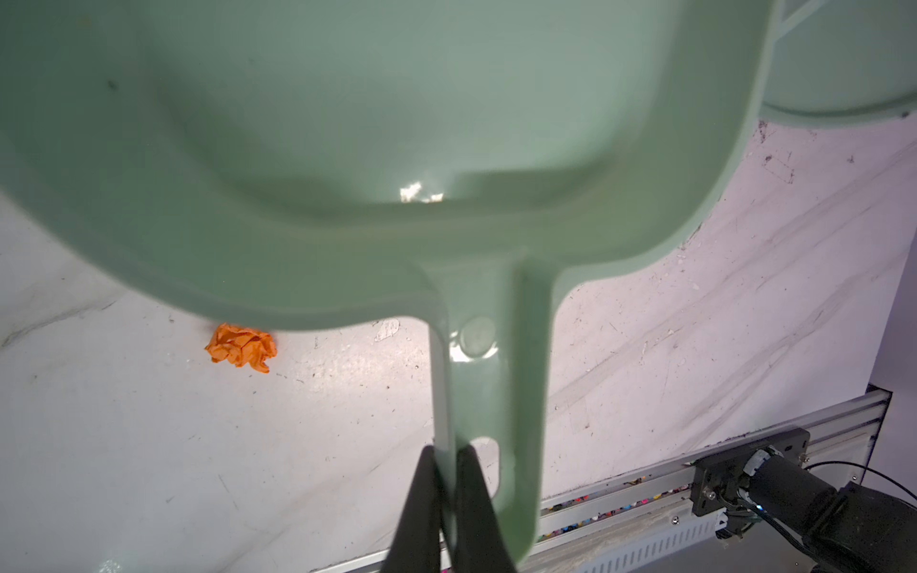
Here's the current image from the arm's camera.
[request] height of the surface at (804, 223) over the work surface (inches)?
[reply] 0.0 inches
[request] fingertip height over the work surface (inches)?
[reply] 5.3 inches
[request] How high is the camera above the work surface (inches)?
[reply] 8.3 inches
